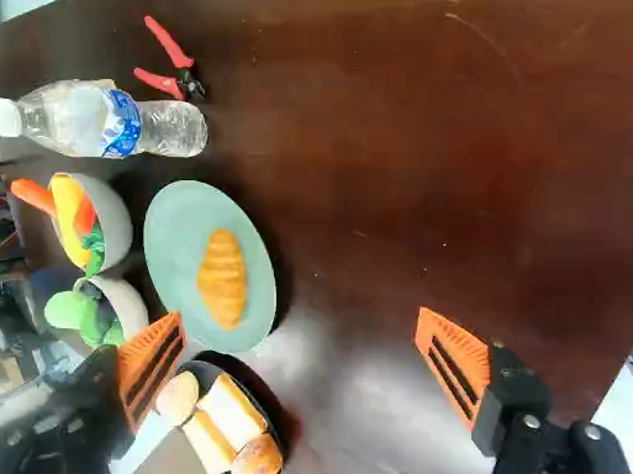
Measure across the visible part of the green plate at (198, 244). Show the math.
Physical size ~ 24.5 cm
Opposite edges: (169, 186), (250, 347)
Apparent size = sqrt((250 - 169)**2 + (347 - 186)**2) = 180 px
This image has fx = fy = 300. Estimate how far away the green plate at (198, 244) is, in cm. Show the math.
Depth = focal length * physical size / apparent size = 300 * 24.5 / 180 = 40.8 cm
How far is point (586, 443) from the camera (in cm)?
9.7
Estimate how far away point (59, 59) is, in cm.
46.7
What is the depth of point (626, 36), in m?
0.169
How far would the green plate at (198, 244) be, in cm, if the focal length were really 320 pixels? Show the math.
Depth = focal length * physical size / apparent size = 320 * 24.5 / 180 = 43.6 cm
